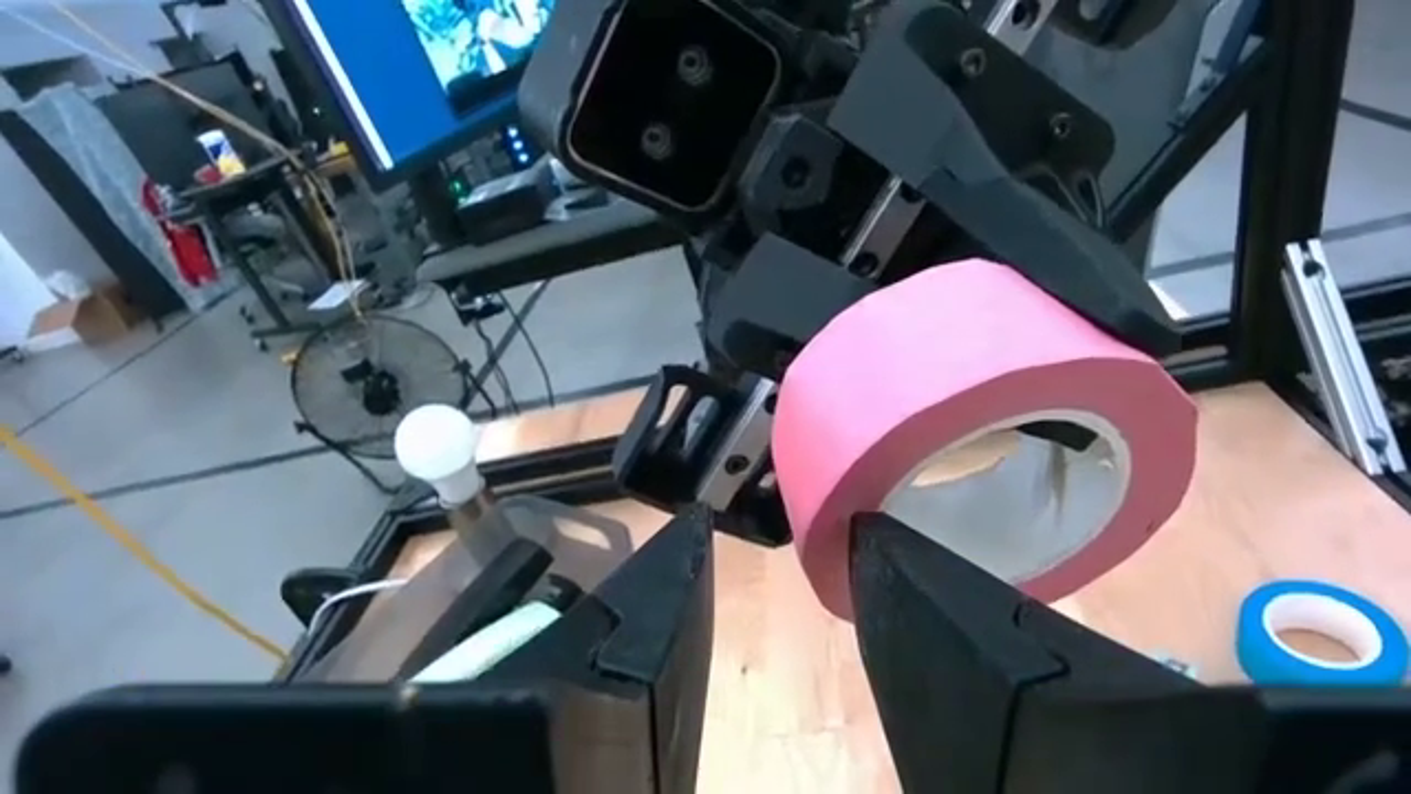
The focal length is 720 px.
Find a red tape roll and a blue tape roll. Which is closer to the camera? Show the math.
Red tape roll: pixel (957, 360), depth ≈ 9.2 cm
Blue tape roll: pixel (1319, 607), depth ≈ 34.3 cm
Depths: 9.2 < 34.3
Closer to the camera: red tape roll
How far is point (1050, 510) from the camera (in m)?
0.117
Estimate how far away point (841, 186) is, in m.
0.165
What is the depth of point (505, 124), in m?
0.953
